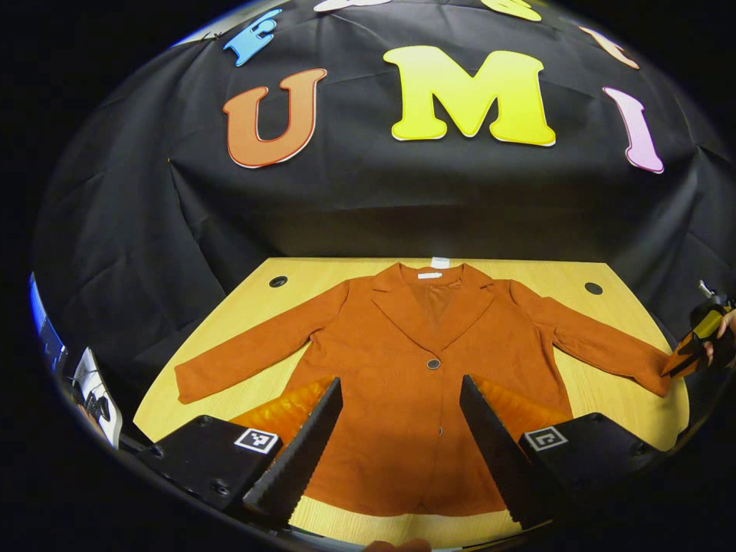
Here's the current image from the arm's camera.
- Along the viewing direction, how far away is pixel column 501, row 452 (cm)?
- Roughly 6.3 centimetres.
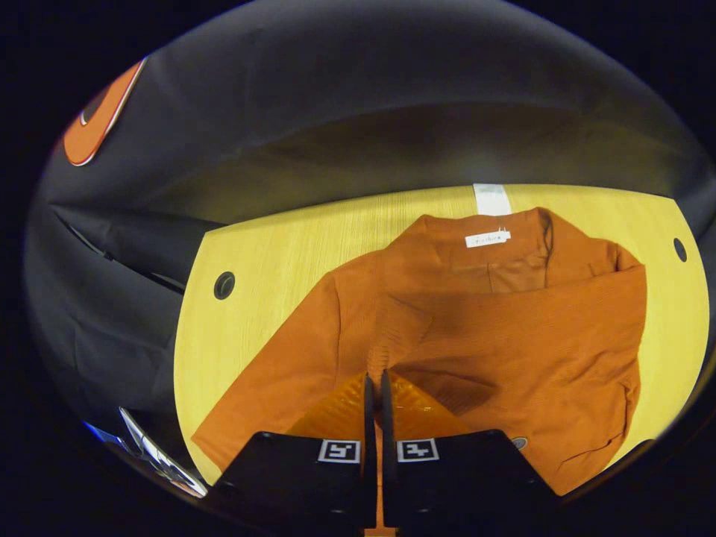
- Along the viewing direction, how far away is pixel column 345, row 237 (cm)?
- Roughly 33.4 centimetres.
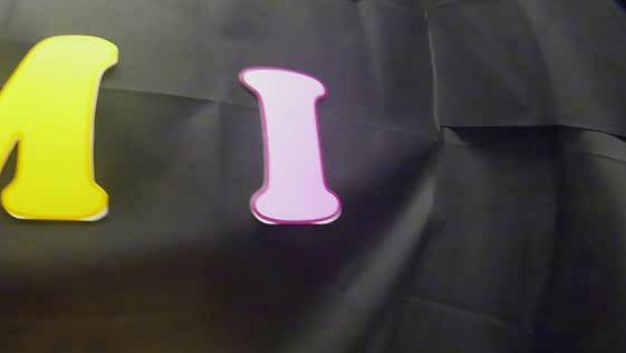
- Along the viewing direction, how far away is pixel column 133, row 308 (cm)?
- Roughly 47.7 centimetres.
